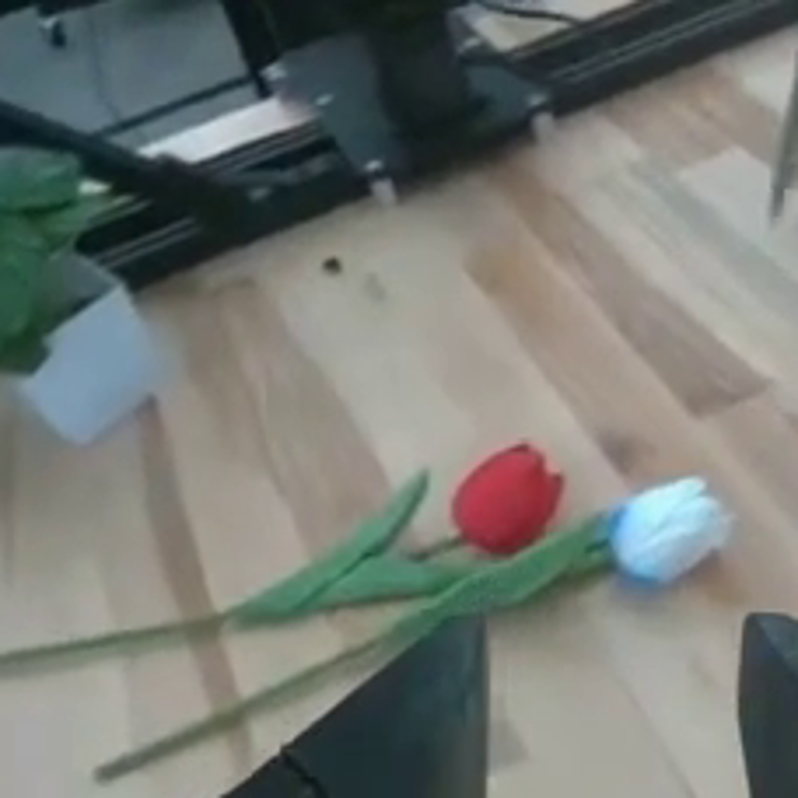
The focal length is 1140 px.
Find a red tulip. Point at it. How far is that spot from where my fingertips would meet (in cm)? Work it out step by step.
Where the fingertips would meet: at (618, 655), depth ≈ 10.9 cm
Red tulip: at (505, 498), depth ≈ 45.5 cm
Ahead = object depth − fingertip depth = 45.5 − 10.9 = 34.6 cm
Right of the fingertips ≈ -1.1 cm
Down from the fingertips ≈ -0.4 cm
Straight-line distance = √(ahead² + right² + down²) = √(34.6² + (-1.1)² + (-0.4)²) = 34.6 cm
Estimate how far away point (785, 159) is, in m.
0.61
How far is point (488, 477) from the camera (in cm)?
45.9
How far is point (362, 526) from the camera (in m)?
0.49
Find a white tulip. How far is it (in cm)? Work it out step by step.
Position in the image: (670, 530)
Edge pixels: (616, 563), (715, 497)
Apparent span = √((715 − 616)² + (563 − 497)²) = 119 px
True span ≈ 4.6 cm
Depth = focal length × true span / apparent span = 1140 × 4.6 / 119 = 44.1 cm
